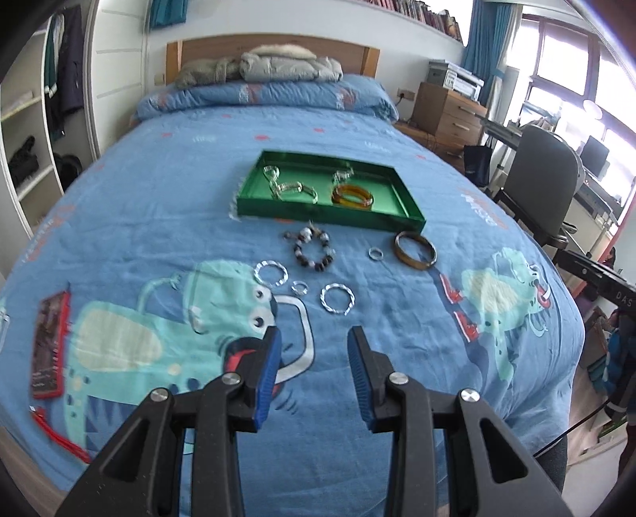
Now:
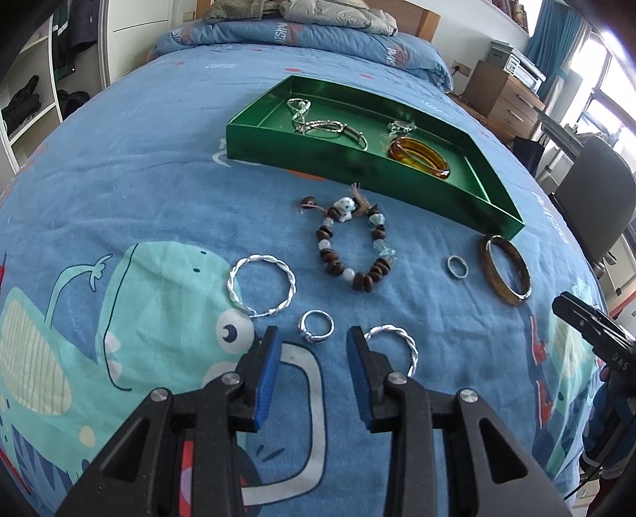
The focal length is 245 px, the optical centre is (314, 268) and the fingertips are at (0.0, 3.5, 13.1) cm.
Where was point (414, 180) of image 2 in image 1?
[347, 212]
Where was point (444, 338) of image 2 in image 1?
[368, 287]
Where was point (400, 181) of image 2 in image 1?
[338, 214]
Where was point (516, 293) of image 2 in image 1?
[424, 262]
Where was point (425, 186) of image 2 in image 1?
[354, 215]
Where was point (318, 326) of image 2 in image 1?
[300, 288]
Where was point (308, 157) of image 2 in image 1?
[283, 210]
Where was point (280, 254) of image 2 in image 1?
[277, 260]
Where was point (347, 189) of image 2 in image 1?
[307, 224]
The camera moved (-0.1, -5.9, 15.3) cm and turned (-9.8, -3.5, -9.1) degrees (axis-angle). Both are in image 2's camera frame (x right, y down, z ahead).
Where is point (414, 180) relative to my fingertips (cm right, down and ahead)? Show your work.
Match in image 1: (347, 212)
Lens distortion: too large to triangulate
Estimated depth ≈ 17.9 cm
Right of the camera ≈ 8.1 cm
Down from the camera ≈ -7.2 cm
From the fingertips = (right, down, depth) - fingertips = (8.1, -7.2, 17.9) - (0.0, 3.5, 13.1) = (8.1, -10.7, 4.8) cm
Is that point where the fingertips would close? no
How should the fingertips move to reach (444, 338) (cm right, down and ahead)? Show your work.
Match in image 1: (368, 287)
Lens distortion: too large to triangulate
Estimated depth ≈ 13.9 cm
Right of the camera ≈ 8.5 cm
Down from the camera ≈ 4.6 cm
From the fingertips = (right, down, depth) - fingertips = (8.5, 4.6, 13.9) - (0.0, 3.5, 13.1) = (8.5, 1.1, 0.8) cm
Is that point where the fingertips would close? no
